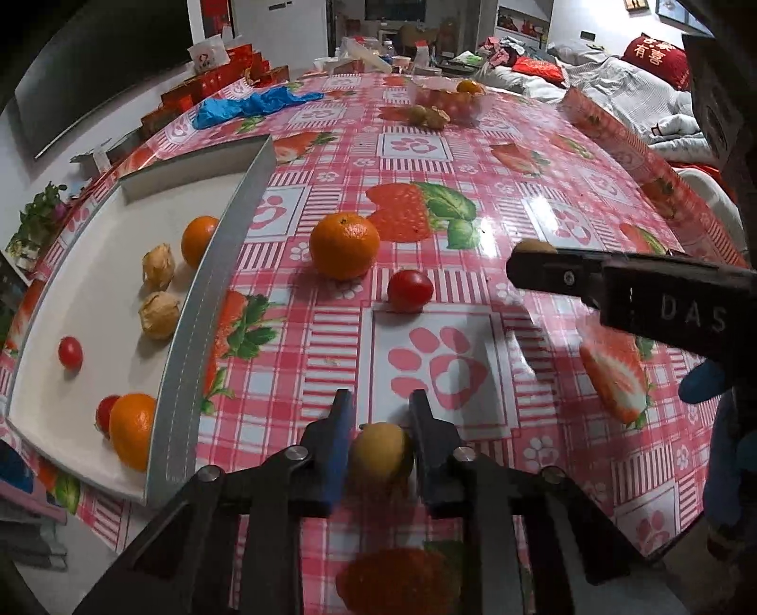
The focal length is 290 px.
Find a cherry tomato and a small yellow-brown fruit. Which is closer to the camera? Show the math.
Cherry tomato: pixel (409, 290), depth ~ 14.4 cm
Small yellow-brown fruit: pixel (381, 452), depth ~ 9.5 cm
Depths: 9.5 < 14.4
Closer: small yellow-brown fruit
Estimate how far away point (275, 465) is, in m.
0.071
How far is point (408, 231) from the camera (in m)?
0.190
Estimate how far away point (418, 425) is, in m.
0.097
